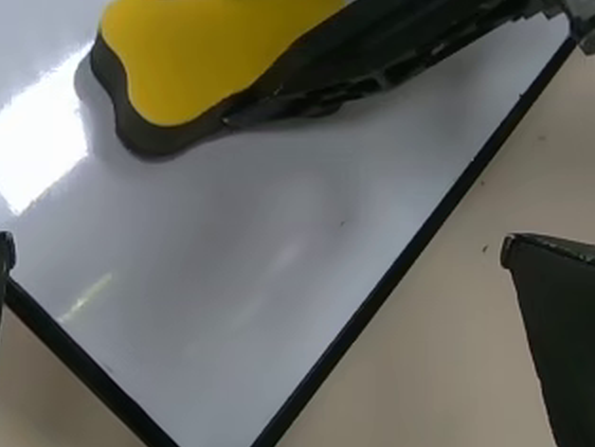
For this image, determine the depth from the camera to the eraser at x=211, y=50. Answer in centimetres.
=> Approx. 17.8 cm
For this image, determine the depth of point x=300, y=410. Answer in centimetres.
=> Approx. 19.0 cm
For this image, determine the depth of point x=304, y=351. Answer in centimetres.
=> Approx. 19.4 cm
